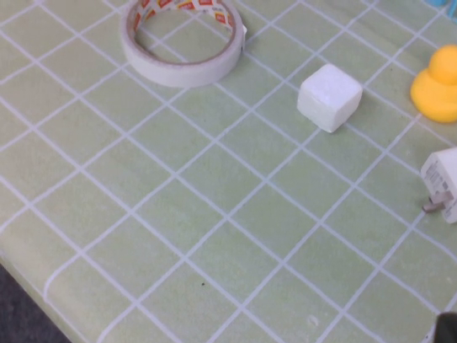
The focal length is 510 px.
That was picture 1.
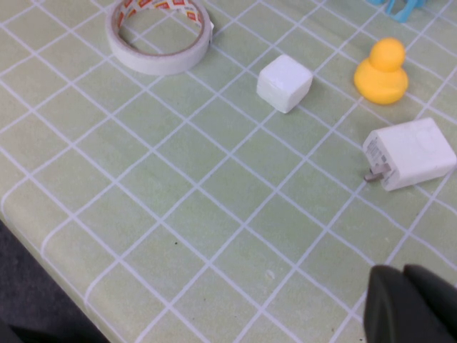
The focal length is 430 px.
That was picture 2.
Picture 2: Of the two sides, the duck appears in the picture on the right.
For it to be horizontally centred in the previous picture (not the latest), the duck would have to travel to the left.
